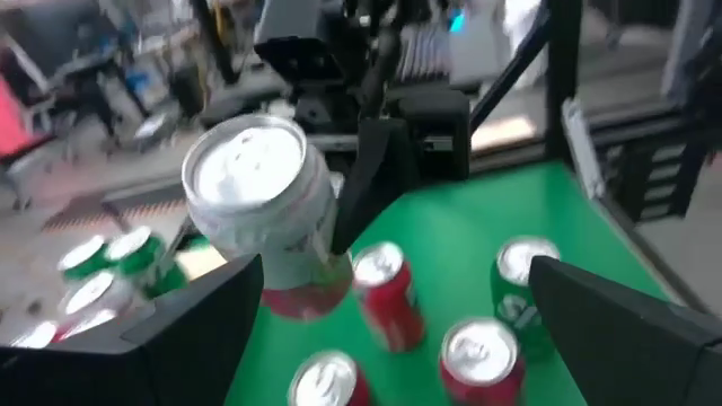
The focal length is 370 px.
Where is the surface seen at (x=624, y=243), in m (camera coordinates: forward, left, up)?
(0.460, -0.331, -0.047)

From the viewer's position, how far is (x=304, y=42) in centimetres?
19.4

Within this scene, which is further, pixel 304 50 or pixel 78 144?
pixel 78 144

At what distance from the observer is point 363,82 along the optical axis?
24.0 cm

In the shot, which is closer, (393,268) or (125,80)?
(393,268)

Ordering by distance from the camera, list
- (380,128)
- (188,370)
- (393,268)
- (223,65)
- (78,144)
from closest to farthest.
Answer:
(188,370) < (380,128) < (393,268) < (223,65) < (78,144)

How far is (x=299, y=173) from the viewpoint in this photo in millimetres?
151

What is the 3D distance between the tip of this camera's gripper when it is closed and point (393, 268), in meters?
0.260

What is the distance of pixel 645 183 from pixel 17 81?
212.08 inches

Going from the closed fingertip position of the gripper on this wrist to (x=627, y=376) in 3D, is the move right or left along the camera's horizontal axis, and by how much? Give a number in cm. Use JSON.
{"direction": "right", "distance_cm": 4.3}

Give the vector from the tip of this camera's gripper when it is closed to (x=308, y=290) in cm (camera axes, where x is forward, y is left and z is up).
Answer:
(7.9, 3.9, -2.4)

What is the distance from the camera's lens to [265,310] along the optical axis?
1.751 feet

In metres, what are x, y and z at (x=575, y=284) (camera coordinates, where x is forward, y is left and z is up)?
(0.086, -0.050, -0.019)

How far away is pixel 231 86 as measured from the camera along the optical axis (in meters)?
1.052

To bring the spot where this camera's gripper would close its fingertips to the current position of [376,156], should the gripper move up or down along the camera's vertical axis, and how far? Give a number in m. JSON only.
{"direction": "up", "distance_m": 0.047}

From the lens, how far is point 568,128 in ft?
1.857

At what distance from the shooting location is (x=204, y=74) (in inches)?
165.42

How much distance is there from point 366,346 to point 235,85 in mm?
884

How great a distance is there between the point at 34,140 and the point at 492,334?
5.759 m

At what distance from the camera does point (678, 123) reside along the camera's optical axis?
58.8cm

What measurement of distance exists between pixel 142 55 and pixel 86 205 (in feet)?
5.762

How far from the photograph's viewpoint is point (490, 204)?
0.587m

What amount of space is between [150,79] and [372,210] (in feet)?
15.905

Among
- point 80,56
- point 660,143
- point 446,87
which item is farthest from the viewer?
point 80,56

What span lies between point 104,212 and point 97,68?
165.1 centimetres

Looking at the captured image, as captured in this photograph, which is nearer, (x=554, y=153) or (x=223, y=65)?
(x=554, y=153)

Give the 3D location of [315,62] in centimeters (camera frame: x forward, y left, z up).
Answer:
(21.1, 2.8, 8.3)
